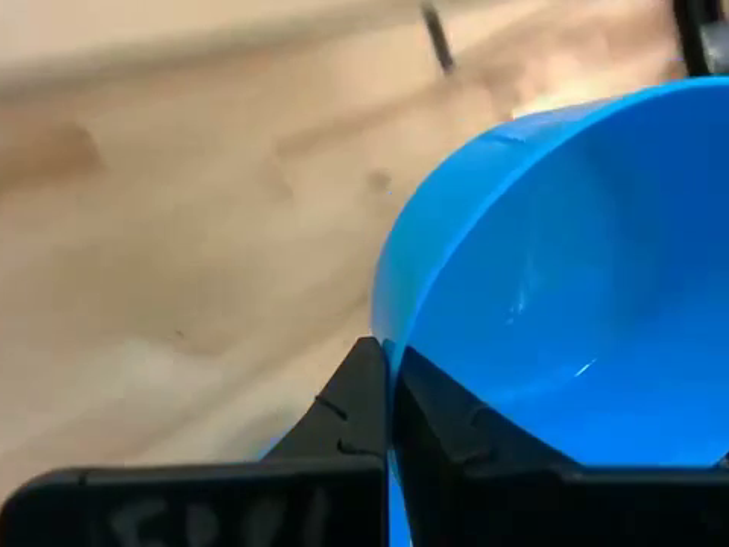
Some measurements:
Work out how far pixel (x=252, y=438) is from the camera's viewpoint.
~0.314 meters.
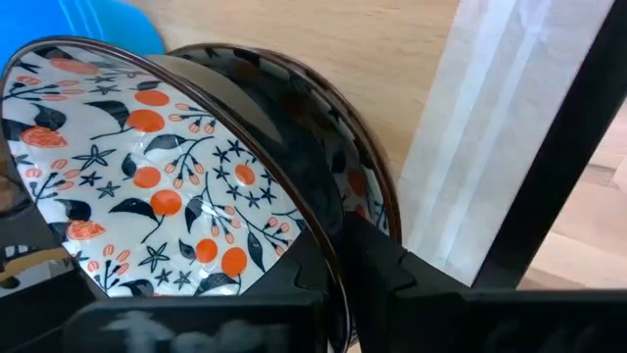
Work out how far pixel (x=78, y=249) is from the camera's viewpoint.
~0.138 meters.
